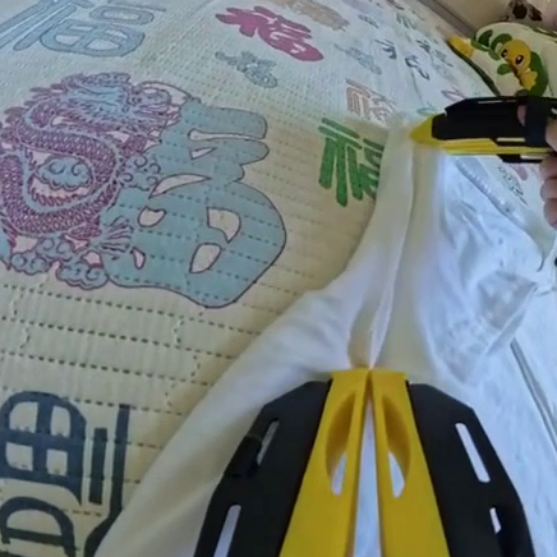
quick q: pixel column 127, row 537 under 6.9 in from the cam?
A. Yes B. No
A.

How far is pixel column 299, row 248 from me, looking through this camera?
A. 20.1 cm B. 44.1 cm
A.

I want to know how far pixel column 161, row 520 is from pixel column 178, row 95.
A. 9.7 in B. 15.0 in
A.

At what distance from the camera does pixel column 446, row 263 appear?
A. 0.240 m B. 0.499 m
A.

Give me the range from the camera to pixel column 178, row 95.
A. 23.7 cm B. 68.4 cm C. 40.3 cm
A.

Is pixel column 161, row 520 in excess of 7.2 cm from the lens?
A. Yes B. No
A.

